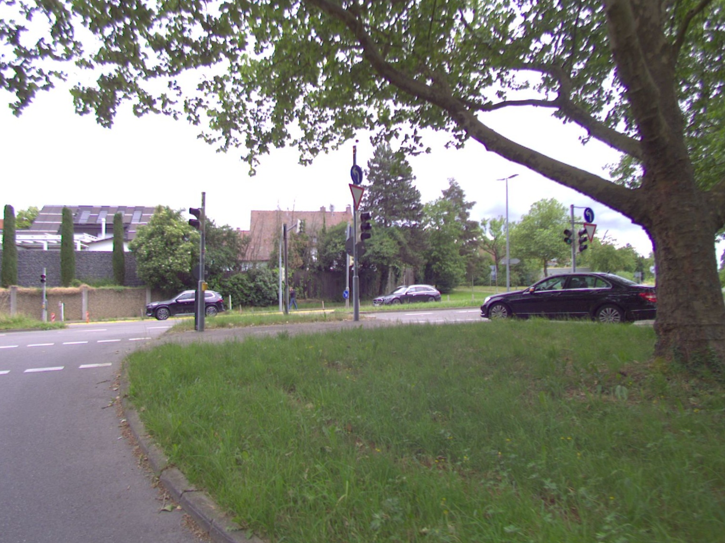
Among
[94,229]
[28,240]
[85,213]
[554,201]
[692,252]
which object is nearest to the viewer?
[692,252]

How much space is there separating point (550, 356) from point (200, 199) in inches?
352

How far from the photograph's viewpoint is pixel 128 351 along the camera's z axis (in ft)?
30.6

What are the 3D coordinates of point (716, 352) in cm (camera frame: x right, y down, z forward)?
(379, 85, 536)

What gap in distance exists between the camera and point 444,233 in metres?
58.5

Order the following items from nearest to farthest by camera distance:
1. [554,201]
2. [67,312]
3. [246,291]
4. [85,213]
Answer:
[67,312] → [246,291] → [85,213] → [554,201]

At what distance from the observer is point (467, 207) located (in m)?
65.9

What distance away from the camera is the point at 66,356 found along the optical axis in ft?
28.6

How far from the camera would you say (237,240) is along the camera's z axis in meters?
36.9

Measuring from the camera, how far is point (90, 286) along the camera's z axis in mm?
33610

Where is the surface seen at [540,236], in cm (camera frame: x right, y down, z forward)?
(2426, -470, 6697)

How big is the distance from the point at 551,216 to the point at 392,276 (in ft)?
97.9

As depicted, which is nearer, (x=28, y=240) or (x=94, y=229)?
(x=28, y=240)

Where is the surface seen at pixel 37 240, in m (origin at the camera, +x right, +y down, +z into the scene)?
(-32.45, -3.03, 45.62)

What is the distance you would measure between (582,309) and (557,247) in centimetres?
5711

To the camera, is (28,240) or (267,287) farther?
(28,240)

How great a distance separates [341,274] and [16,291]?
82.6 feet

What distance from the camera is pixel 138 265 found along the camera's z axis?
34.0 metres

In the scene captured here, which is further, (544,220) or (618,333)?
(544,220)

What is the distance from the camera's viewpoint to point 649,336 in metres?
8.41

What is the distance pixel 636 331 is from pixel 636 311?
10.4ft

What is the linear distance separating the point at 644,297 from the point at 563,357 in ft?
20.1

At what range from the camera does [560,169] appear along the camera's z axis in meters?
6.34
